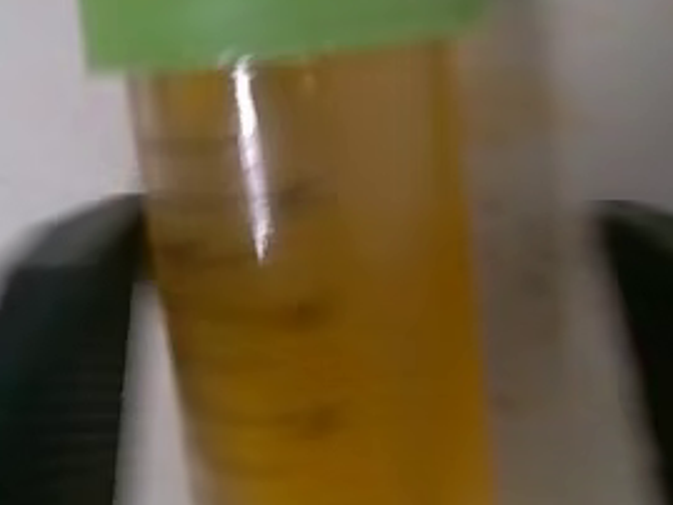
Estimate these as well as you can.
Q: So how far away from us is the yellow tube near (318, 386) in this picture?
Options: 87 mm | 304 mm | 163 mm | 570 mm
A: 87 mm
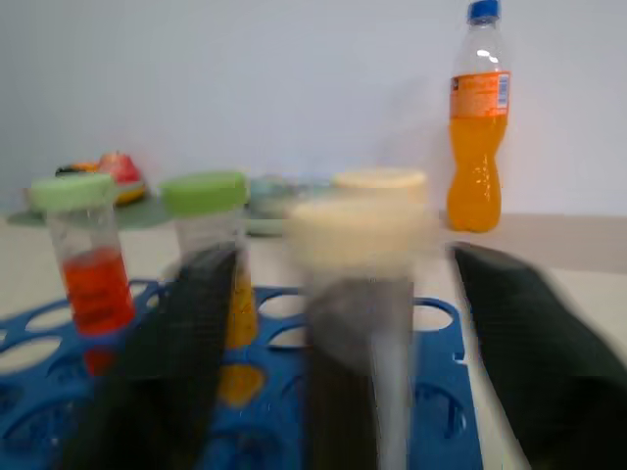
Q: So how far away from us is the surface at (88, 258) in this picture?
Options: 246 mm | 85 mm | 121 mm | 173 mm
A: 173 mm
